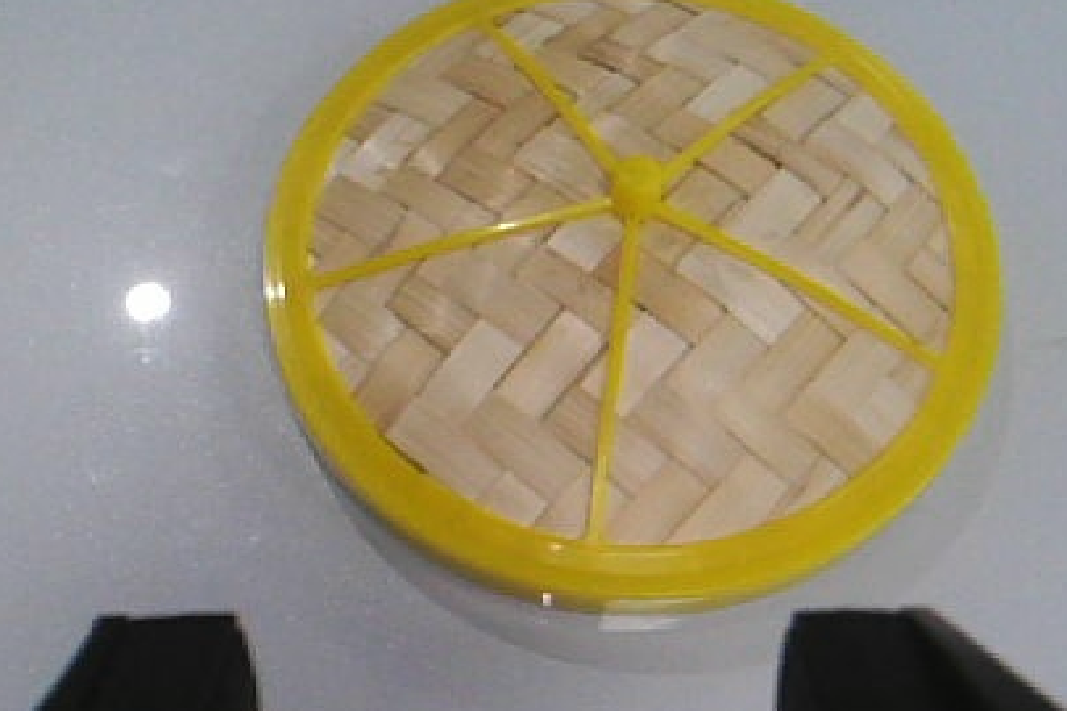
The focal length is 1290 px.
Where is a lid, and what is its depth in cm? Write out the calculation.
Pixel: (636, 298)
Edge pixels: (267, 289), (997, 289)
Apparent size = 997 - 267 = 730 px
Real size: about 21.5 cm
Depth = focal length * real size / apparent size = 1290 * 21.5 / 730 = 38.0 cm
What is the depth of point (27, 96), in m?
0.436
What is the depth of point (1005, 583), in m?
0.364
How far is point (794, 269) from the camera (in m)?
0.368
